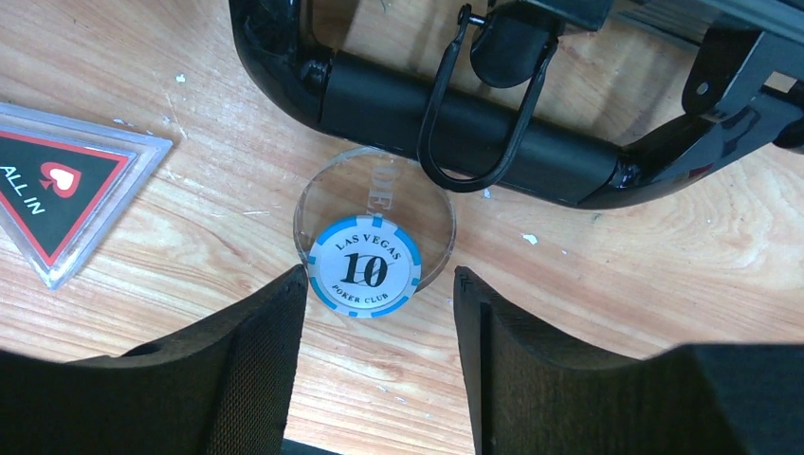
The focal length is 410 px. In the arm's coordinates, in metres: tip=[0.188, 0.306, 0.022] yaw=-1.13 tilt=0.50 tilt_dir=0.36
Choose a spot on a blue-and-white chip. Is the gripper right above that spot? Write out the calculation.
Blue-and-white chip: pixel (364, 260)
Going straight down, the gripper lands at: (381, 278)
Offset right in the picture ≈ -0.006 m
Offset up in the picture ≈ 0.012 m
Picture right, in the arm's axes = (cos(yaw), sin(yaw)) = (cos(-1.13), sin(-1.13)) = (0.427, -0.904)
Picture up, in the arm's axes = (-sin(yaw), cos(yaw)) = (0.904, 0.427)
Move = offset right × picture right + offset up × picture up = -0.006 × (0.427, -0.904) + 0.012 × (0.904, 0.427) = (0.008, 0.011) m
New position = tip + move = (0.188, 0.306) + (0.008, 0.011) = (0.196, 0.317) m
Length of the move = √(0.008² + 0.011²) = 0.014 m
Lined up (within 0.02 m)? 0.014 < 0.02, so yes
